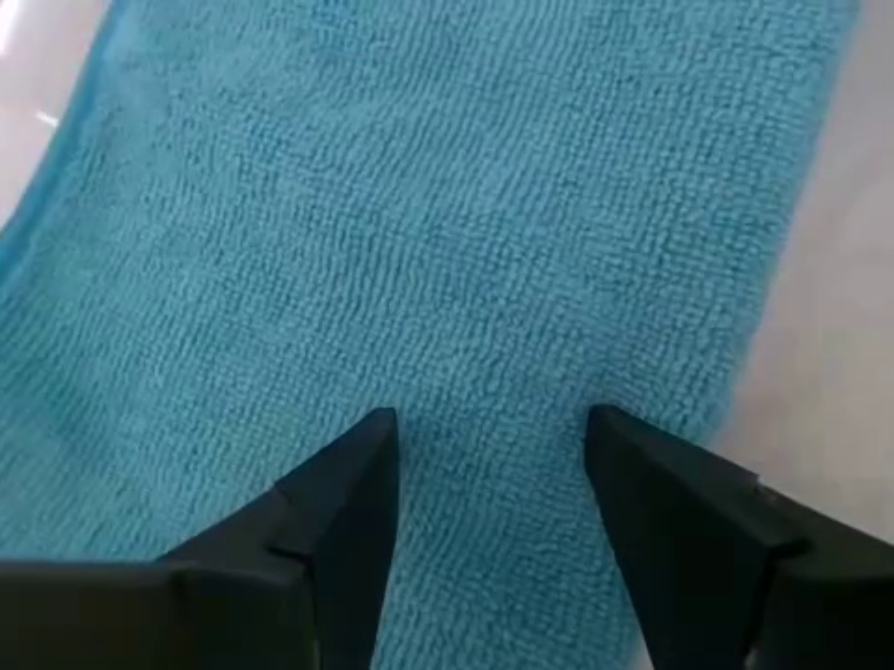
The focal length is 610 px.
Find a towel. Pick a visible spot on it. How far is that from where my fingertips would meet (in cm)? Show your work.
Where the fingertips would meet: at (497, 445), depth ≈ 11.0 cm
Towel: at (418, 205), depth ≈ 12.4 cm
Forward = object depth − fingertip depth = 12.4 − 11.0 = 1.4 cm
Right of the fingertips ≈ -1.5 cm
Down from the fingertips ≈ -4.7 cm
Distance = √(forward² + right² + down²) = √(1.4² + (-1.5)² + (-4.7)²) = 5.1 cm
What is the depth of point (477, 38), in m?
0.127
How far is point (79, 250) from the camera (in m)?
0.138
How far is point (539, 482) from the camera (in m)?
0.115
